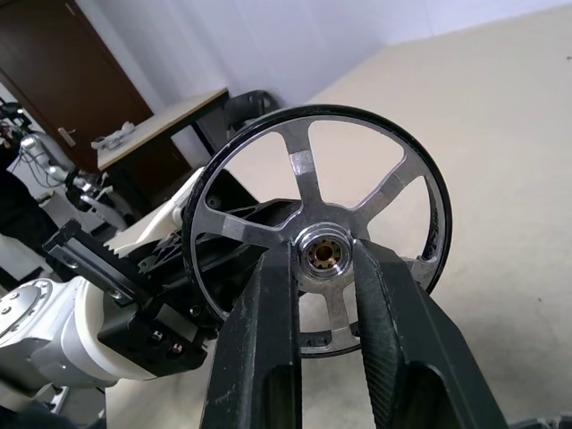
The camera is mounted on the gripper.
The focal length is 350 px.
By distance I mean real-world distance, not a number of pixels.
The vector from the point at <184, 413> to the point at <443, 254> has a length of 9.2in.
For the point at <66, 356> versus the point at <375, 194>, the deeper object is the point at <66, 356>.
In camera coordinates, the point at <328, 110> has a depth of 3.8in.
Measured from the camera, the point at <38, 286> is 9.0in away.
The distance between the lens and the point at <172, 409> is 10.5in.
